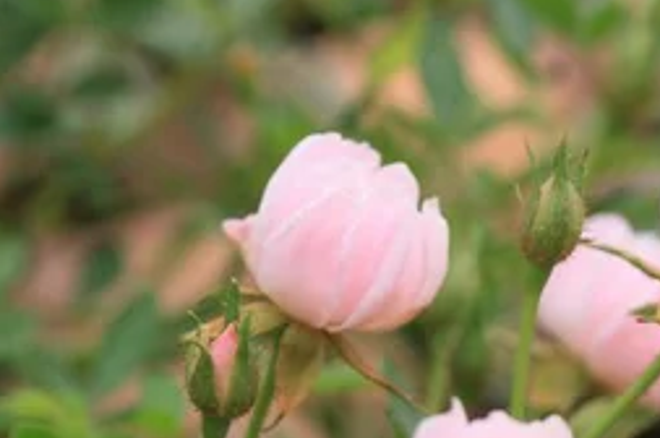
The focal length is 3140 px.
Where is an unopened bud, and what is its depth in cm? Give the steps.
Pixel: (556, 212)
Edges: (543, 269), (567, 149)
Span in pixels = sqrt((567 - 543)**2 + (269 - 149)**2) = 122 px
True span ~ 1.8 cm
Distance = focal length * true span / span in pixels = 3140 * 1.8 / 122 = 46.3 cm
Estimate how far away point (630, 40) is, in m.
0.654
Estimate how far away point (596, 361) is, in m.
0.501
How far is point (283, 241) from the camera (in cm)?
44.6
